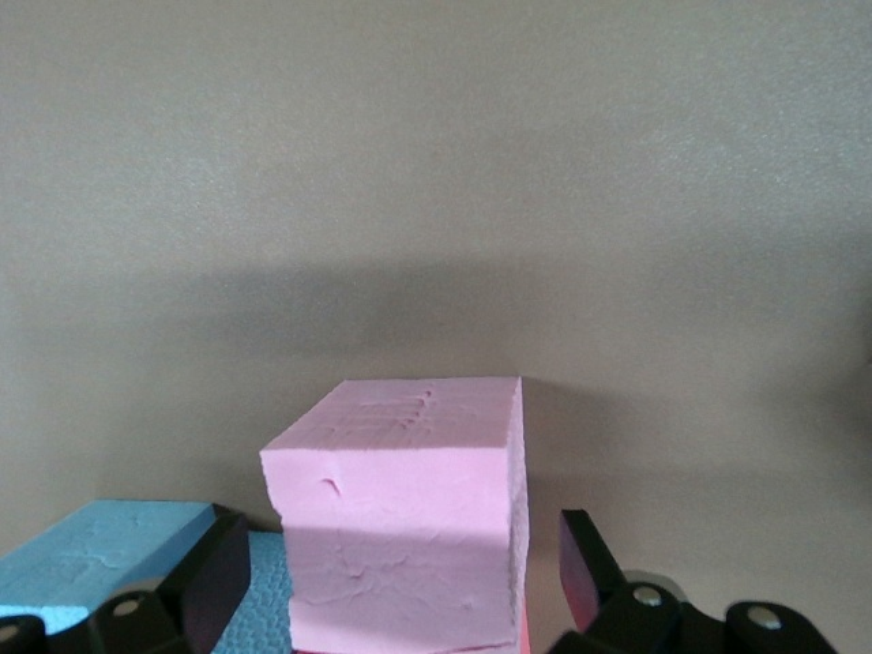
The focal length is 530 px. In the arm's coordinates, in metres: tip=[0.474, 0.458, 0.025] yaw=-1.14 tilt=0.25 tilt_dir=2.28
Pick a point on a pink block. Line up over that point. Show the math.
Pink block: at (398, 480)
Spot straight below the gripper: (404, 521)
Offset right in the picture ≈ 0.008 m
Offset up in the picture ≈ 0.030 m
Picture right, in the arm's axes = (cos(yaw), sin(yaw)) = (cos(-1.14), sin(-1.14)) = (0.418, -0.909)
Picture up, in the arm's axes = (-sin(yaw), cos(yaw)) = (0.909, 0.418)
Move = offset right · picture right + offset up · picture up = 0.008 · (0.418, -0.909) + 0.030 · (0.909, 0.418) = (0.031, 0.005) m
Goal = tip + move = (0.474, 0.458) + (0.031, 0.005) = (0.505, 0.463) m
Length of the move = √(0.031² + 0.005²) = 0.031 m
Lined up before the move (within 0.02 m)? 0.031 ≥ 0.02, so no
